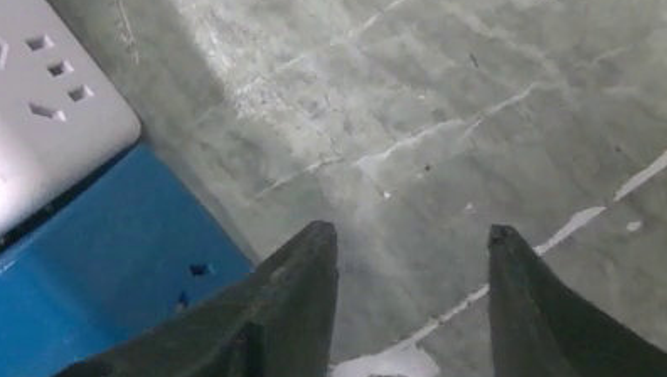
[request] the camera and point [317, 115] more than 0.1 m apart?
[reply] yep
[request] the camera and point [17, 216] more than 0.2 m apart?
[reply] nope
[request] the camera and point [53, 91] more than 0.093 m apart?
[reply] yep
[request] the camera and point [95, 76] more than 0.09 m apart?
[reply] yep
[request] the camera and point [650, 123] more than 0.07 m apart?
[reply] yep
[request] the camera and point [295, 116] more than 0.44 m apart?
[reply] nope
